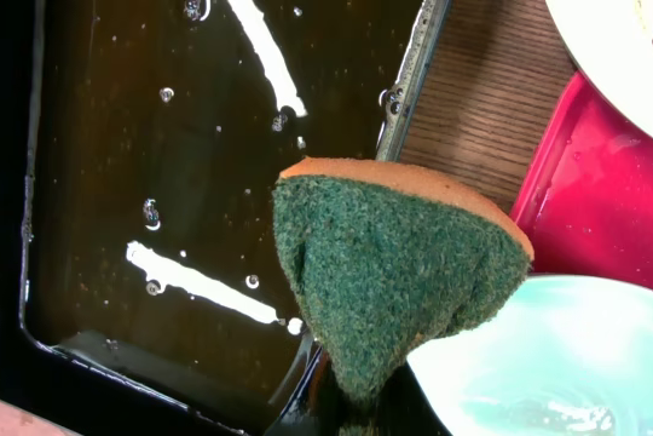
**Sideways, where's the red tray located at x=629, y=216 compared to the fingertips?**
4.4 in to the right

**Sideways, where's the scrubbing sponge located at x=405, y=256 compared to the fingertips?**
0.3 in to the right

**Sideways, where's the glaring white plate located at x=596, y=359 compared to the fingertips?**
3.9 in to the right

